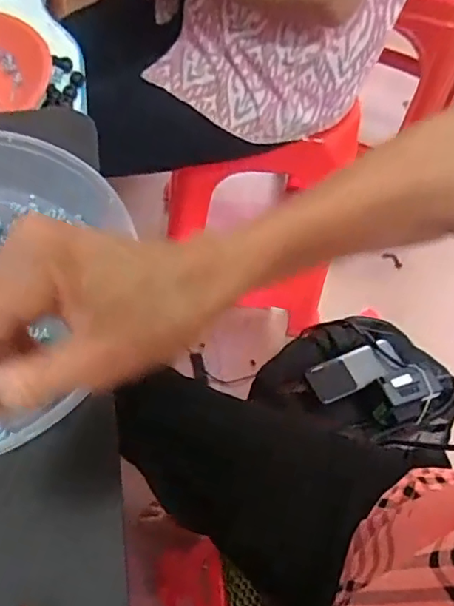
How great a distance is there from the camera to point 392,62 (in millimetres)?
1598

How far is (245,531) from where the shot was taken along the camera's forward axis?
1.677 feet

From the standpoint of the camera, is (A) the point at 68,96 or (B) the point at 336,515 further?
(A) the point at 68,96

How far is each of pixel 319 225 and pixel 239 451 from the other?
333 mm

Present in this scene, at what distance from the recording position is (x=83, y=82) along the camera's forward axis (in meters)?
0.613

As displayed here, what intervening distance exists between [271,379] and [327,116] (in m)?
0.367

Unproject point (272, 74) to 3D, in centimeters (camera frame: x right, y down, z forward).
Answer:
(4.8, -27.1, 75.1)

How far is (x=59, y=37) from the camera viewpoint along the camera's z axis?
25.47 inches

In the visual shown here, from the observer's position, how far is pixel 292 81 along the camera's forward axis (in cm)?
75.6

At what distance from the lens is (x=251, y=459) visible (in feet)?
1.760

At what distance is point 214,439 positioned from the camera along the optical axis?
54.3cm

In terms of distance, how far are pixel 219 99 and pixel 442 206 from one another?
514mm

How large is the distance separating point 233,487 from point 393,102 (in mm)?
1409

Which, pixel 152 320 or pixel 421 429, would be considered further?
pixel 421 429

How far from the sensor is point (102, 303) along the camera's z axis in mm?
205

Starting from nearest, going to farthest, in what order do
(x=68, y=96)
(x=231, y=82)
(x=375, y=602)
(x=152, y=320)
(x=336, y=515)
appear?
(x=152, y=320) → (x=375, y=602) → (x=336, y=515) → (x=68, y=96) → (x=231, y=82)

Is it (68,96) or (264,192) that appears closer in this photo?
(68,96)

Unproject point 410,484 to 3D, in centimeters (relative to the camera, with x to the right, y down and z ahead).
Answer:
(15.0, 15.4, 45.2)

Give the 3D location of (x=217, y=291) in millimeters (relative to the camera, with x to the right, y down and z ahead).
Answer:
(-5, -3, 232)

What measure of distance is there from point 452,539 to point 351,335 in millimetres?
549

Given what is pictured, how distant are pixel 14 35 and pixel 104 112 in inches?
7.81

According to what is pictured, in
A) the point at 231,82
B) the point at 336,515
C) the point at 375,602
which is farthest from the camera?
the point at 231,82

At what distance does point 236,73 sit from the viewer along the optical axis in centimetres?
75.0
